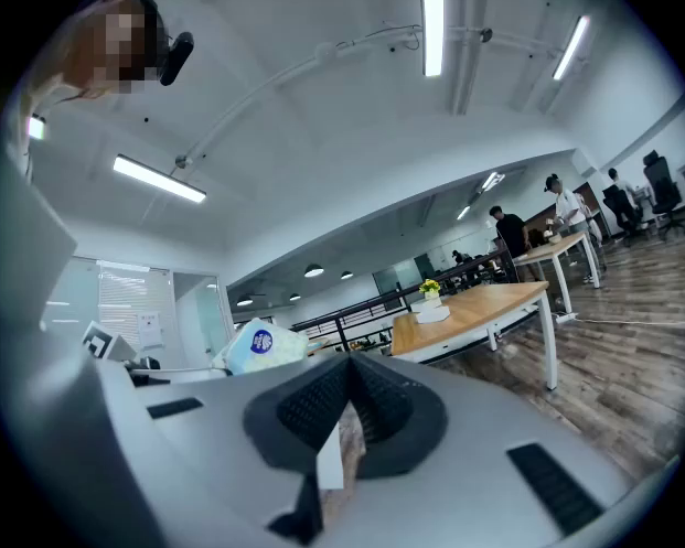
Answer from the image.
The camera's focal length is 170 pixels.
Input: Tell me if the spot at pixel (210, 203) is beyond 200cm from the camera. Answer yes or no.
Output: Yes.
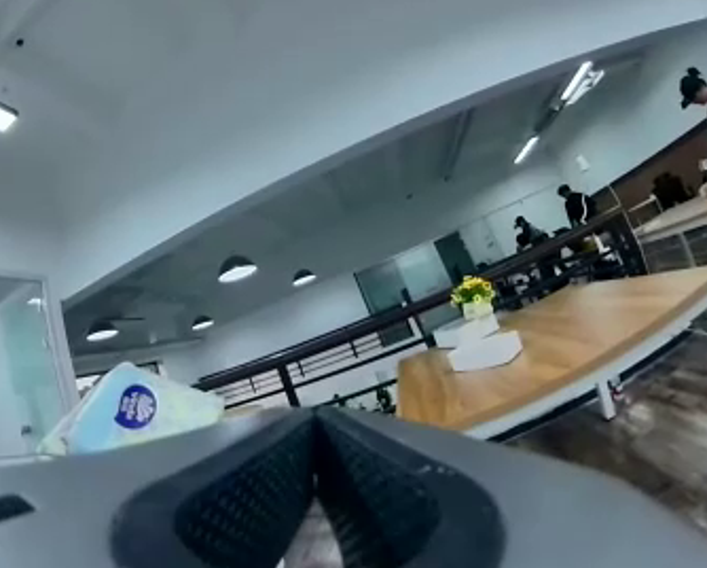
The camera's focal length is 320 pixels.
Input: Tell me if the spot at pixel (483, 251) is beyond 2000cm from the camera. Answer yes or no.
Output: No.
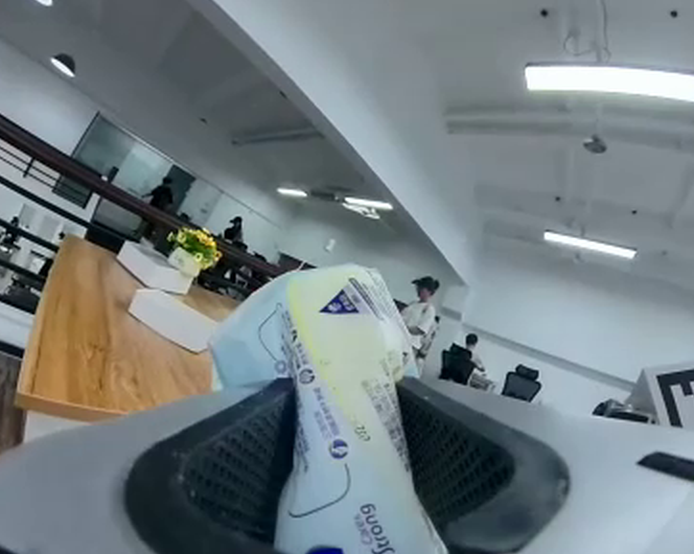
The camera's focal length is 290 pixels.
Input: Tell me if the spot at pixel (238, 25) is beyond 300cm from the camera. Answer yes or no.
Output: No.
